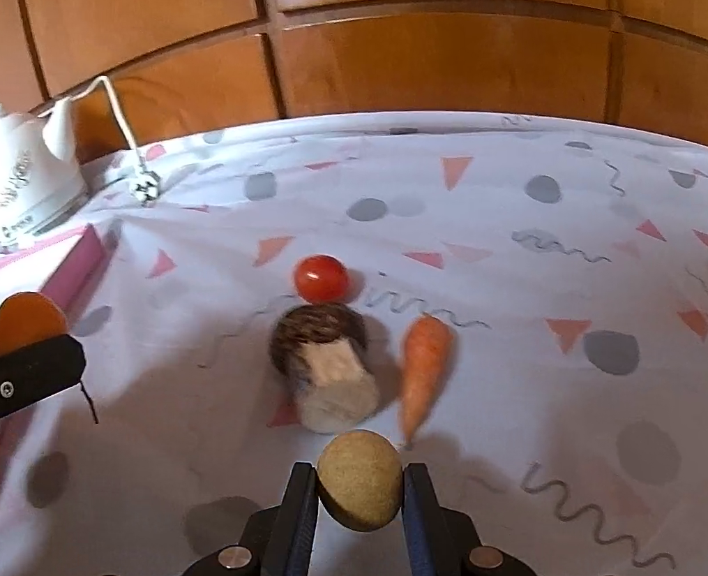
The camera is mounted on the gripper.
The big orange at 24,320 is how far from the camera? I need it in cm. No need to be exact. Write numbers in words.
twelve centimetres
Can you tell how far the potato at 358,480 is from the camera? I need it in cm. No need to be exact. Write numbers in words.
ten centimetres
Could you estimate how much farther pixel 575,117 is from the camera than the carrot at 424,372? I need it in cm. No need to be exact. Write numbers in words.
twenty-five centimetres
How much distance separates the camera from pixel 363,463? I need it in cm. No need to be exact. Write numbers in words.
eleven centimetres
